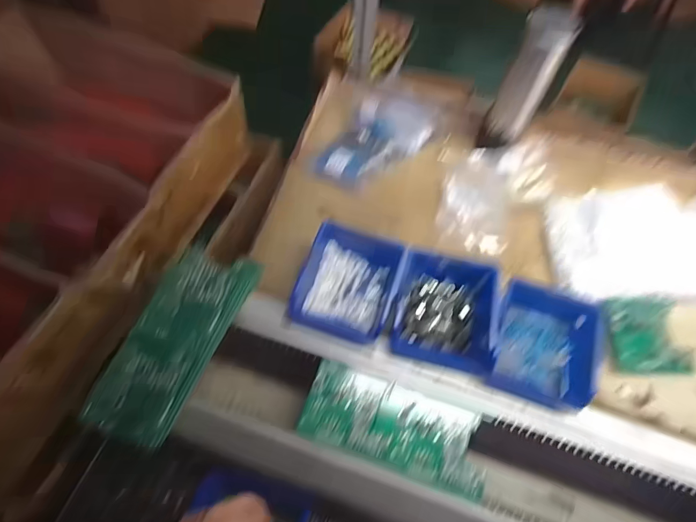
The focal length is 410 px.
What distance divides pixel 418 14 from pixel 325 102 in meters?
1.283

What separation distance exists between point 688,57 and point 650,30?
0.261 metres

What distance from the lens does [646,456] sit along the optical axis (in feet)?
1.545

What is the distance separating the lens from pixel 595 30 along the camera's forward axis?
86.22 inches

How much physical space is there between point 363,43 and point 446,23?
1.028 metres

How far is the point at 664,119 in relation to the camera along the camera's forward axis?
224.9cm

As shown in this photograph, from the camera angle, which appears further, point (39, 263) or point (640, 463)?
point (39, 263)

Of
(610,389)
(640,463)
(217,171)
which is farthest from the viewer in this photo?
(217,171)

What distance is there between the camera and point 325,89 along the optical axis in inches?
27.31

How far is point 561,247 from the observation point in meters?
0.589

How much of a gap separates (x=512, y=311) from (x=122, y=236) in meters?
0.497

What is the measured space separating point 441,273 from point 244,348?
11.53 inches

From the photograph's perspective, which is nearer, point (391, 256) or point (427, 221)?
point (391, 256)

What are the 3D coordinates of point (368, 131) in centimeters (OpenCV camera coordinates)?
(3.1, -20.3, 64.5)

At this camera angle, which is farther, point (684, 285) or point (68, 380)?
point (684, 285)

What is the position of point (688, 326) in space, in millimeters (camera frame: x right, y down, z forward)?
(456, 87, 554)

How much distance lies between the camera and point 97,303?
490 millimetres

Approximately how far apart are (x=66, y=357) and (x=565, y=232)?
66.6 cm

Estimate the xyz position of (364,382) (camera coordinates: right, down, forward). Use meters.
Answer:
(0.021, 0.150, 0.510)

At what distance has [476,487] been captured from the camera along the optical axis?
457 millimetres

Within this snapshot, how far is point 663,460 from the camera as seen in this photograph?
1.540 ft

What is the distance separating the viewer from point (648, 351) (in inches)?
21.02

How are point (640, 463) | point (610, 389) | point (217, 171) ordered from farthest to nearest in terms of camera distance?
1. point (217, 171)
2. point (610, 389)
3. point (640, 463)
